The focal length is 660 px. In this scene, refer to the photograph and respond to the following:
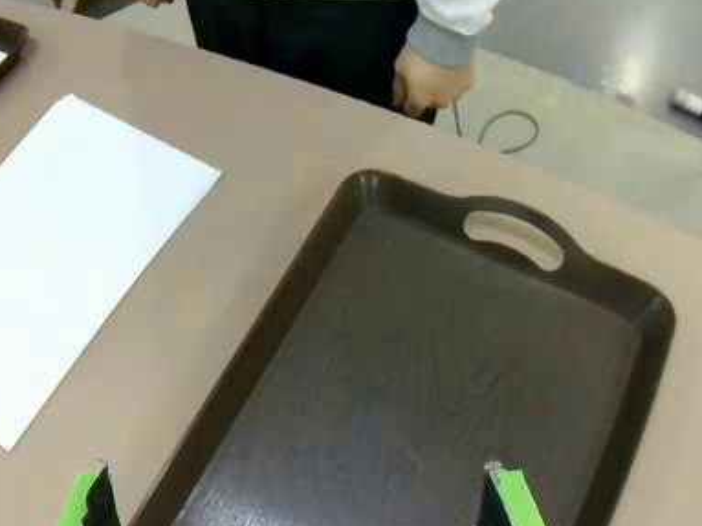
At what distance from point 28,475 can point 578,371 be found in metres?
0.429

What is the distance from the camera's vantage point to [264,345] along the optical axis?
482mm

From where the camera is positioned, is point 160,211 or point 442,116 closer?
point 160,211

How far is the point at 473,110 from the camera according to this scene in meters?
1.818

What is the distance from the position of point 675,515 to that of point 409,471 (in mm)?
207

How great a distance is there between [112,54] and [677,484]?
2.216 ft

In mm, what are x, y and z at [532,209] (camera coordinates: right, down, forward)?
(144, -42, 512)

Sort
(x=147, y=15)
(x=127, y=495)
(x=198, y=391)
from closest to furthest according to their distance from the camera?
(x=127, y=495) < (x=198, y=391) < (x=147, y=15)

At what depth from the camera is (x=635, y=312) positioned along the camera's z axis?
491 mm

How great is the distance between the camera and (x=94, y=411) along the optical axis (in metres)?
0.474

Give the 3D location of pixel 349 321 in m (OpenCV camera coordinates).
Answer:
(-0.001, 0.044, 0.501)

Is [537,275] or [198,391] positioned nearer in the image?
[198,391]

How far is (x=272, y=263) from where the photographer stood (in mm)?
533

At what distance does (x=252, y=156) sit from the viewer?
58.5 cm

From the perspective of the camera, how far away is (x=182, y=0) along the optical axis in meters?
2.030

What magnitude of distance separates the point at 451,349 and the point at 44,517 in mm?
334

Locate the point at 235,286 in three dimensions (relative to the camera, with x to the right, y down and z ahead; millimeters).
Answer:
(-92, 19, 524)

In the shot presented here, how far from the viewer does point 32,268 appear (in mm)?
536

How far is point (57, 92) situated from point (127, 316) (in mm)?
288

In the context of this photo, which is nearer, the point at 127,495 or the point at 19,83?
the point at 127,495

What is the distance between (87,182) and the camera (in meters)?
0.578

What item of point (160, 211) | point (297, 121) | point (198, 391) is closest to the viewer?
point (198, 391)

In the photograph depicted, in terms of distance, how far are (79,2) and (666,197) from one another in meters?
1.974
